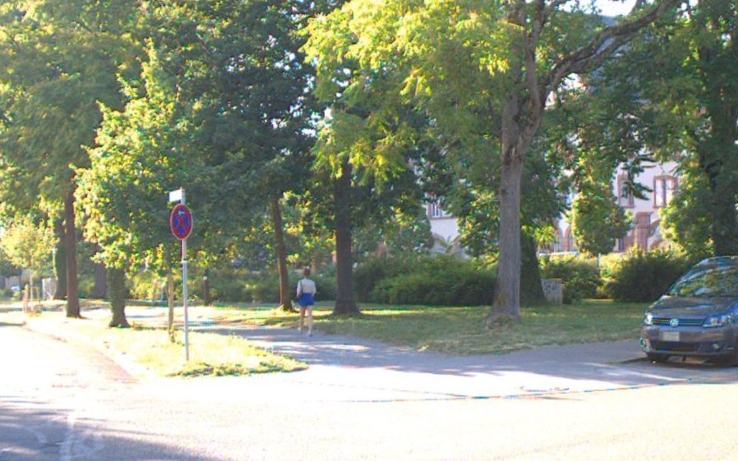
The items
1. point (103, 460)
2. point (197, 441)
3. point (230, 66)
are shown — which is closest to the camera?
point (103, 460)

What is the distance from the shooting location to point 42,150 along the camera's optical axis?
45.2m

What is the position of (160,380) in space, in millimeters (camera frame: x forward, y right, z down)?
(23278, -3359, 2314)

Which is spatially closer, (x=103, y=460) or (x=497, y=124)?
(x=103, y=460)

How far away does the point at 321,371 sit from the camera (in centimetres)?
2352

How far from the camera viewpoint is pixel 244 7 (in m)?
47.4

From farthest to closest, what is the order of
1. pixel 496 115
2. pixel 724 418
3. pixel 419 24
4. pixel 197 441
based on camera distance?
pixel 496 115 → pixel 419 24 → pixel 724 418 → pixel 197 441

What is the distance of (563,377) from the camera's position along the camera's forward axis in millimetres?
20583

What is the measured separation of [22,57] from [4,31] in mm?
1090

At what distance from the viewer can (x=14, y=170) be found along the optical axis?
4892 cm

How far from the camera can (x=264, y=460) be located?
11618 millimetres

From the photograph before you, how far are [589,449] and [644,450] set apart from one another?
477 mm

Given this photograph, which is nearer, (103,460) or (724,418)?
(103,460)

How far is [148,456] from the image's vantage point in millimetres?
12144

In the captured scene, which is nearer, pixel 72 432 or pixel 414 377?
pixel 72 432

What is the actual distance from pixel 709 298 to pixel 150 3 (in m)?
26.1

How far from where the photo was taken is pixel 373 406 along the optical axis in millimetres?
17054

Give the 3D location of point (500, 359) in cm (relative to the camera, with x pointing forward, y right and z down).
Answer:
(2377, 219, 205)

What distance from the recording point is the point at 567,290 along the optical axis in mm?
56491

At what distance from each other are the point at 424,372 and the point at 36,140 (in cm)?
2498

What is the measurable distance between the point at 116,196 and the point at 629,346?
499 inches

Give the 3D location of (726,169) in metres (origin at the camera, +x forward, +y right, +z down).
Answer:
(41.01, 10.28, -1.69)

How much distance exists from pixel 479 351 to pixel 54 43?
25304 mm
